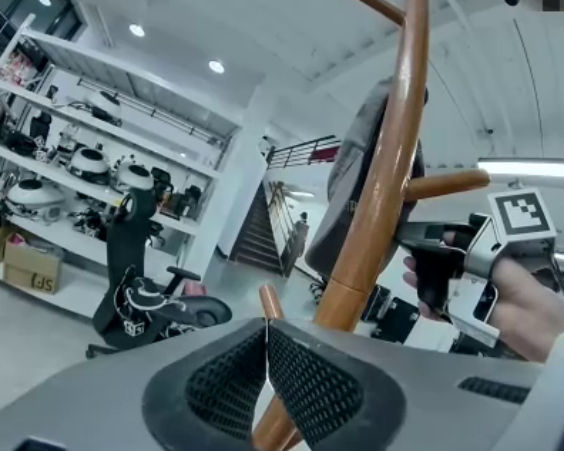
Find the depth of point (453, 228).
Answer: 0.23 metres
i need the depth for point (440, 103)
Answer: 1.64 metres
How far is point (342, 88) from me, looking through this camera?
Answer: 2.06 metres
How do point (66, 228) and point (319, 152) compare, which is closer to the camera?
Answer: point (66, 228)
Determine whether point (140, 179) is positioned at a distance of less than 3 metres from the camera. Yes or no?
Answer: yes
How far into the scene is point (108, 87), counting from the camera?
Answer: 1.34 metres
